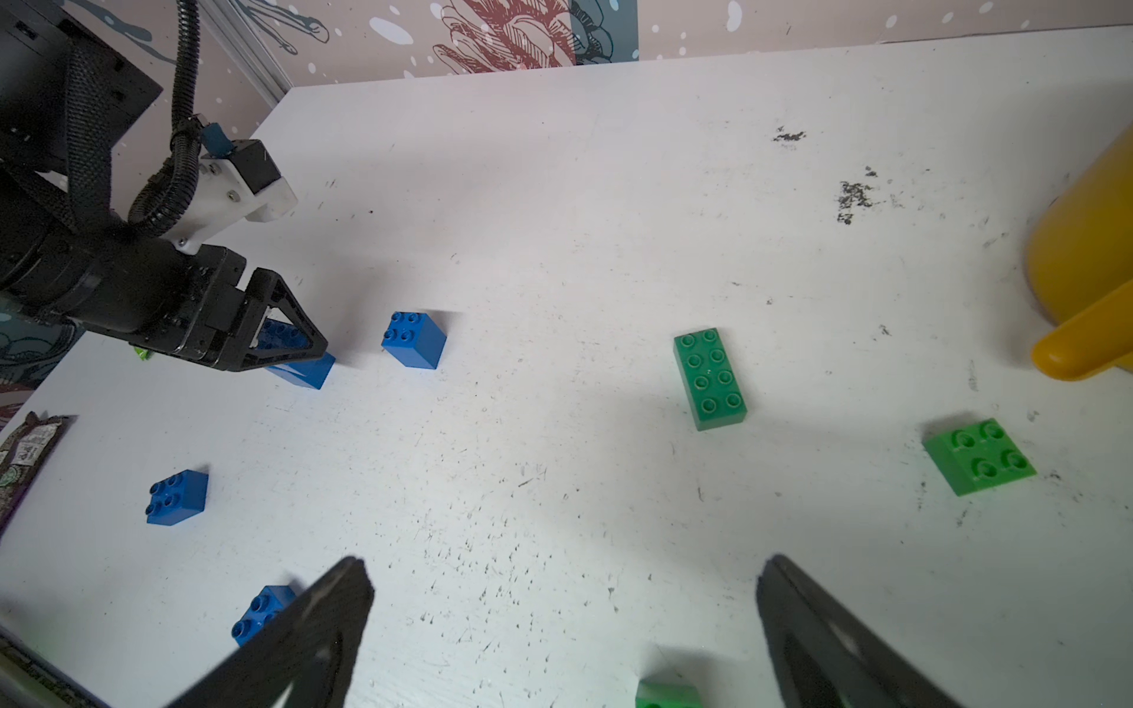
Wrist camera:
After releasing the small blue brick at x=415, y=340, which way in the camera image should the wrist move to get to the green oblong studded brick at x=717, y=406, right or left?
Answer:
right
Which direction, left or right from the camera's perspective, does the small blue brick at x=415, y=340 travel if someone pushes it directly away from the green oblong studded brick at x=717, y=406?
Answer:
left
